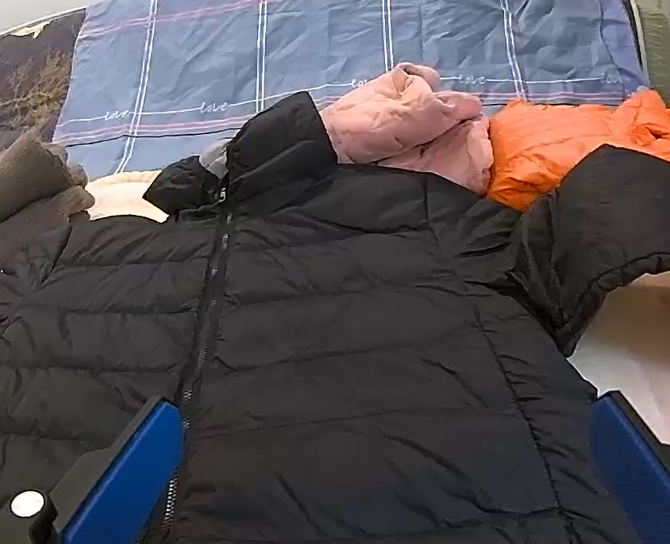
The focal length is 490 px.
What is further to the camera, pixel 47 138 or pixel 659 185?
pixel 47 138

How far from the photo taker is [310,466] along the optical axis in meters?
0.221

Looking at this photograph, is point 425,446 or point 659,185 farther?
point 659,185

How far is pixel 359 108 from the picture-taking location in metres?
0.473

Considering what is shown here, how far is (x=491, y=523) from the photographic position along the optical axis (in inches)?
7.26

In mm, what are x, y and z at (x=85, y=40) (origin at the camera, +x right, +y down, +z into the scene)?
(-708, -627, 1118)

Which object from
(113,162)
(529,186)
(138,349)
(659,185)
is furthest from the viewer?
(113,162)

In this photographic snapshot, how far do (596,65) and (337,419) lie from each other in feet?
3.788

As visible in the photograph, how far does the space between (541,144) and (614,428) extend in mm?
398

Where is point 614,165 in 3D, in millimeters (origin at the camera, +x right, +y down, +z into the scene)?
(204, -79, 311)

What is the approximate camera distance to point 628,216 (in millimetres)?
258

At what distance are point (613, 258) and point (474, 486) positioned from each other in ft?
0.476

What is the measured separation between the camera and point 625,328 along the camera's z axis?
29.6cm

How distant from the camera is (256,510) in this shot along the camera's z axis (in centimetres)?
20.5

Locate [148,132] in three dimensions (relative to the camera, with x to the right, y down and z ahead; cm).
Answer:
(-44.2, -32.0, 105.9)

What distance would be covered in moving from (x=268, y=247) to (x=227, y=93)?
31.83 inches

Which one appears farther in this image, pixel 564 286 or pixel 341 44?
pixel 341 44

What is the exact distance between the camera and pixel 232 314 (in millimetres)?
356

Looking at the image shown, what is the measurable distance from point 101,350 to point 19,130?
121.5cm

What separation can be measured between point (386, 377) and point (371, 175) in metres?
0.227

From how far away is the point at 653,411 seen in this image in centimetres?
23.6

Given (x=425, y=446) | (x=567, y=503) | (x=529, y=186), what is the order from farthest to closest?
(x=529, y=186)
(x=425, y=446)
(x=567, y=503)

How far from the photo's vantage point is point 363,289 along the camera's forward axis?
357mm
